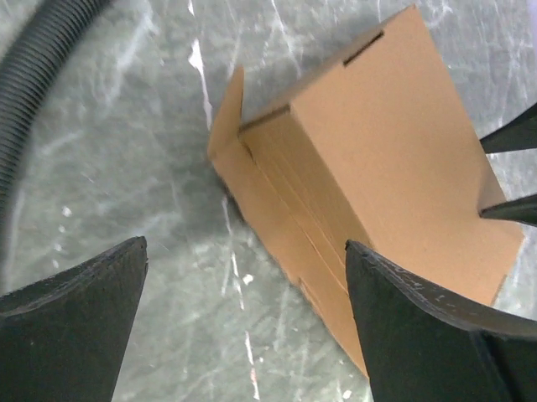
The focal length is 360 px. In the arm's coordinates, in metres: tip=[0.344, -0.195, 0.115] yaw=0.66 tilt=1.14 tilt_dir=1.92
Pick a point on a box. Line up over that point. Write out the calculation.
Box: pixel (356, 163)
Spot straight below the gripper: (162, 250)
Error right in the picture ~ 0.103 m
Error up in the picture ~ 0.058 m
Picture right, in the arm's axes = (cos(yaw), sin(yaw)) = (cos(0.66), sin(0.66)) = (0.790, 0.613)
Picture up, in the arm's axes = (-sin(yaw), cos(yaw)) = (-0.613, 0.790)
Move = error right * picture right + error up * picture up = 0.103 * (0.790, 0.613) + 0.058 * (-0.613, 0.790) = (0.046, 0.109) m
Goal = tip + move = (0.344, -0.195) + (0.046, 0.109) = (0.390, -0.086) m
Length of the move = sqrt(0.046**2 + 0.109**2) = 0.118 m
Lined up before moving (within 0.02 m)? 0.118 >= 0.02, so no
